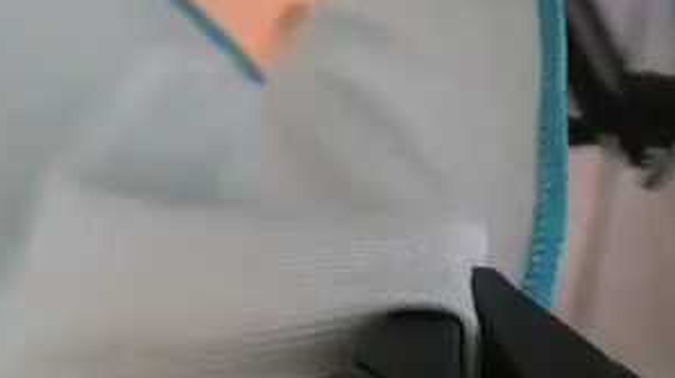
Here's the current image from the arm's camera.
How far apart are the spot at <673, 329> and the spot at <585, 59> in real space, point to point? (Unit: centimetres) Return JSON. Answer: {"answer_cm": 285.4}
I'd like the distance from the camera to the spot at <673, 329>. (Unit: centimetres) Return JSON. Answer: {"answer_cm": 309.2}
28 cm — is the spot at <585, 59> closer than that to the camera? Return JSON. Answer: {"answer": false}
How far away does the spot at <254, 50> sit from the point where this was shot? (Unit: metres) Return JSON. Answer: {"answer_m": 0.340}
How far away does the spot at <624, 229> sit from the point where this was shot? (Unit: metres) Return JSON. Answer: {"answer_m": 2.884}
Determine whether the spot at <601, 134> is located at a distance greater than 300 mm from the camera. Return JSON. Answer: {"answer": true}
